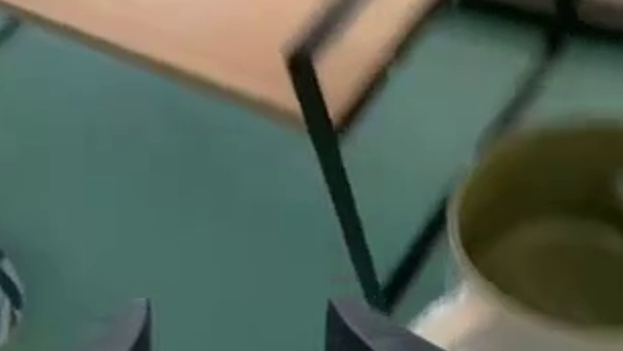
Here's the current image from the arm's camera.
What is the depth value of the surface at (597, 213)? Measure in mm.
About 328 millimetres
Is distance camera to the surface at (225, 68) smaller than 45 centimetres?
Yes
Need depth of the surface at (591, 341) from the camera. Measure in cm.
About 24 centimetres
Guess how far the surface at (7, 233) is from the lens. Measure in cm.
About 40 centimetres
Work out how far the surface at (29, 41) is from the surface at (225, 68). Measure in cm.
About 33 centimetres
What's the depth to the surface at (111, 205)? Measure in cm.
About 40 centimetres
